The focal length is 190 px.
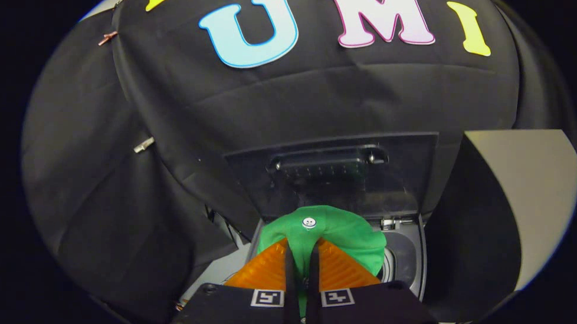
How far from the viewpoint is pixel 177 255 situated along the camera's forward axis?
35.38 inches

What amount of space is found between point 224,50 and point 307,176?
56.8 cm

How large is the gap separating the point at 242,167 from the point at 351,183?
20.8cm

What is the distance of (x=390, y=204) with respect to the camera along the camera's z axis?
0.329 metres

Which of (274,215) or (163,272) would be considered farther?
(163,272)

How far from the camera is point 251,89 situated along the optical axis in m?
0.623

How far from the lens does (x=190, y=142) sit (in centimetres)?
81.6

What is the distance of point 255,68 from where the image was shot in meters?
0.568

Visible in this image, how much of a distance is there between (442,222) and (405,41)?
0.610 metres

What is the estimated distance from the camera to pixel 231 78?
60.3 centimetres

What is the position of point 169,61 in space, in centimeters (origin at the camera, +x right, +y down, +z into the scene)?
(-49.1, -45.9, 56.5)

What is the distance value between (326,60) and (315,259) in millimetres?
611

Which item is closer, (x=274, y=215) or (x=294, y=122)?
(x=274, y=215)

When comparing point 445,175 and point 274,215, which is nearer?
point 274,215

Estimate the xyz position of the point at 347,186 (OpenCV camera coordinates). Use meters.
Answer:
(0.104, 0.050, 0.330)

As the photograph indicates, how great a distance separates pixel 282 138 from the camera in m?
0.730

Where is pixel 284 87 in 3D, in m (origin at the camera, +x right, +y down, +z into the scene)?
(-0.018, -0.285, 0.602)

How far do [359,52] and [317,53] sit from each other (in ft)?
0.437

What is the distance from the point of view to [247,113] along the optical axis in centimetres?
68.5

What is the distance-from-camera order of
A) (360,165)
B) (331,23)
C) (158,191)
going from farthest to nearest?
(158,191) → (331,23) → (360,165)

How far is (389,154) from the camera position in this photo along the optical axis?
0.277m

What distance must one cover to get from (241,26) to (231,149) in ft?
1.842

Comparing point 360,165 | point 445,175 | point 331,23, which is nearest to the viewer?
point 360,165
